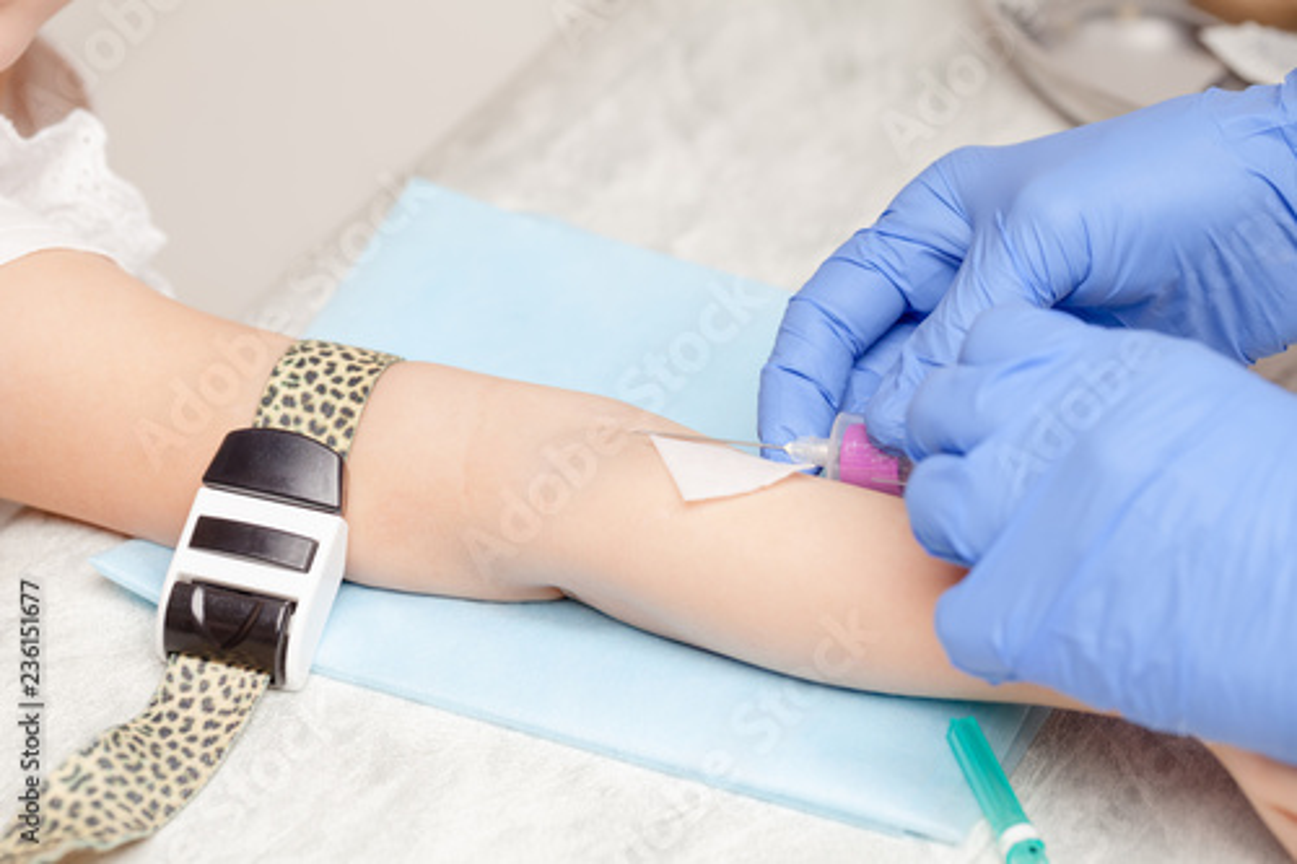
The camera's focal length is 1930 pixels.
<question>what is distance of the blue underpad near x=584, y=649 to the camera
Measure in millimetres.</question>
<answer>397 mm.</answer>
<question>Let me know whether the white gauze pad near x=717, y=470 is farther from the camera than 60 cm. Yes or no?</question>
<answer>No.</answer>
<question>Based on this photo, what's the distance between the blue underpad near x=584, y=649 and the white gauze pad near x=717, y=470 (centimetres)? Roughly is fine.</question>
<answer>5 cm.</answer>
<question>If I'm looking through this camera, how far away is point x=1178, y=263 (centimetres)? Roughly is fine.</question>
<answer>40 cm.</answer>
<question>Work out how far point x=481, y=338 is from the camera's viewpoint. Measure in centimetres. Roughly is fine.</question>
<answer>47 cm.</answer>
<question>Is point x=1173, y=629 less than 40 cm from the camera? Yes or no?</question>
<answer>Yes.</answer>
